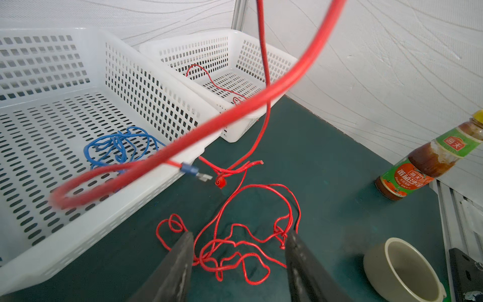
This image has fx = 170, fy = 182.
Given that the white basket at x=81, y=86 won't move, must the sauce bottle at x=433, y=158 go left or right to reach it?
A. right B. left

B. left

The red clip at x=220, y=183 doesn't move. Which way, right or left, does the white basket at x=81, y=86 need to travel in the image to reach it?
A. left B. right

B. right

